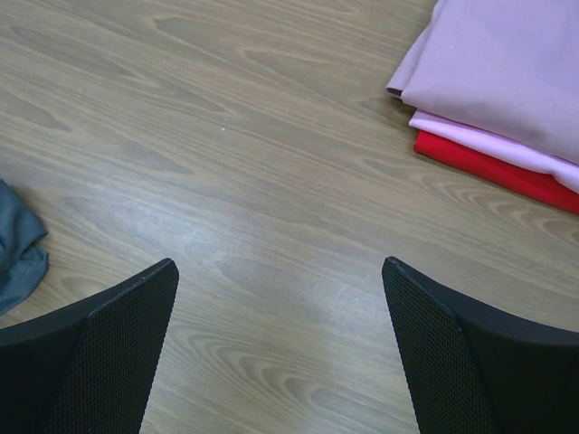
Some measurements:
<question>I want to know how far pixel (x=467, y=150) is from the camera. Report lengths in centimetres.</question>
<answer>32 centimetres</answer>
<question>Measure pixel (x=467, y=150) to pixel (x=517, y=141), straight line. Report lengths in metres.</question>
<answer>0.04 metres</answer>
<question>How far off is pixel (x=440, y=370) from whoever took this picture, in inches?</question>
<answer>4 inches</answer>
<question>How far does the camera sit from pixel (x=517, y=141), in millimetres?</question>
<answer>291 millimetres</answer>
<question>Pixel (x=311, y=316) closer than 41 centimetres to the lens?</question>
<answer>Yes</answer>
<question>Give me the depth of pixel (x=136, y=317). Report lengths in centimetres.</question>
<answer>11 centimetres</answer>
